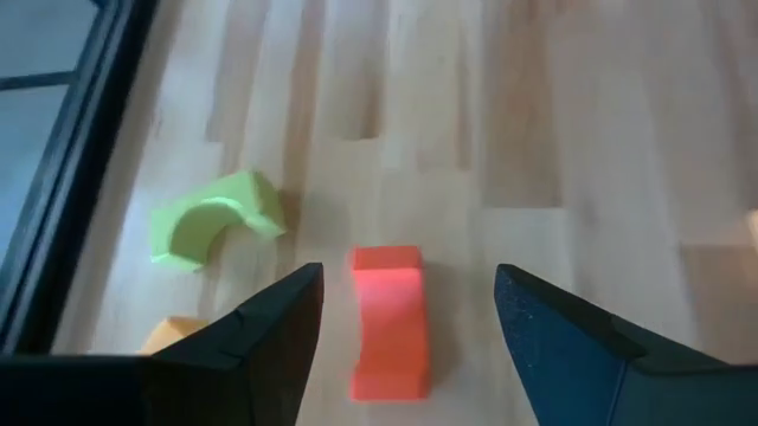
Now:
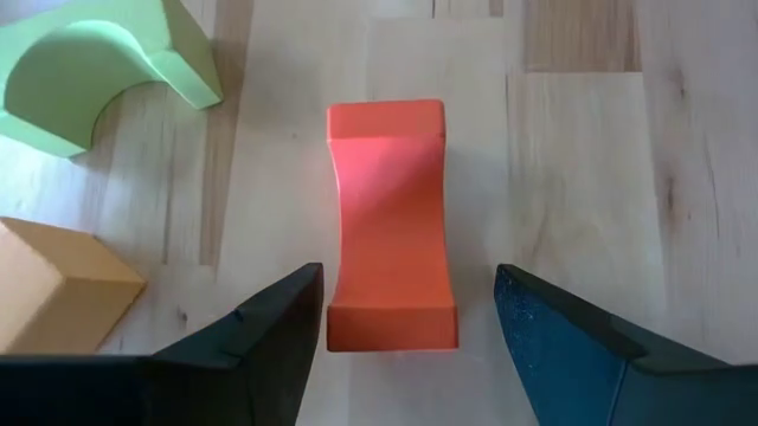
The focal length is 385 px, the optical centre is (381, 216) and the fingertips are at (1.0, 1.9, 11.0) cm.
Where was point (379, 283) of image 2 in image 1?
[382, 360]
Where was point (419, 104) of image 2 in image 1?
[405, 248]
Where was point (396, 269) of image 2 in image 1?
[393, 351]
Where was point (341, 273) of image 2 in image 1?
[362, 355]
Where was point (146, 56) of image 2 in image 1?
[246, 217]
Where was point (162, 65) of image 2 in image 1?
[254, 220]
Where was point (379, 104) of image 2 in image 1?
[382, 248]
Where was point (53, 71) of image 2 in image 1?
[193, 224]
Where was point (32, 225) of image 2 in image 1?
[179, 319]
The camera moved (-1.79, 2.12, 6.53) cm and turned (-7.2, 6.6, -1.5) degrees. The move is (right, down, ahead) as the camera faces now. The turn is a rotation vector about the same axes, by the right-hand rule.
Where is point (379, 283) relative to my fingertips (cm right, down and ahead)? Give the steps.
Match in image 1: (382, 360)
Lens distortion: small
Corrected for the turn = (382, 360) rotated by (7.2, -6.6, 1.5) degrees = (335, 307)
Shift in x = 335 - 379 = -44 px
Pixels from centre = 335 - 381 = -46 px
Depth = (focal length × move right - pixels from centre × move ahead) / shift = (385 × (-1.79) - (-46) × 6.53) / (-44) = (-689.15 - (-300.38)) / (-44) = -388.77 / (-44) = 8.8 cm
Right of the camera = (x - centre x) × depth / focal length = (379 - 381) × 8.8 / 385 = 0.0 cm
Down from the camera = (y - centre y) × depth / focal length = (283 - 216) × 8.8 / 385 = 1.5 cm
From the fingertips = (right, down, depth) - fingertips = (0.0, 1.5, 8.8) - (1.0, 1.9, 11.0) = (-1.0, -0.4, -2.2) cm
Is that point where the fingertips would close? maybe
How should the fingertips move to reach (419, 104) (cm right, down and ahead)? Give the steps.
Match in image 1: (405, 248)
Lens distortion: small
Corrected for the turn = (405, 248) rotated by (7.2, -6.6, 1.5) degrees = (360, 200)
Shift in y = 200 - 104 = 96 px
Pixels from centre = 200 - 216 = -16 px
Depth = (focal length × move down - pixels from centre × move ahead) / shift = (385 × 2.12 - (-16) × 6.53) / 96 = (816.2 - (-104.48)) / 96 = 920.68 / 96 = 9.6 cm
Right of the camera = (x - centre x) × depth / focal length = (419 - 381) × 9.6 / 385 = 0.9 cm
Down from the camera = (y - centre y) × depth / focal length = (104 - 216) × 9.6 / 385 = -2.8 cm
From the fingertips = (right, down, depth) - fingertips = (0.9, -2.8, 9.6) - (1.0, 1.9, 11.0) = (-0.1, -4.7, -1.4) cm
Is that point where the fingertips would close? no
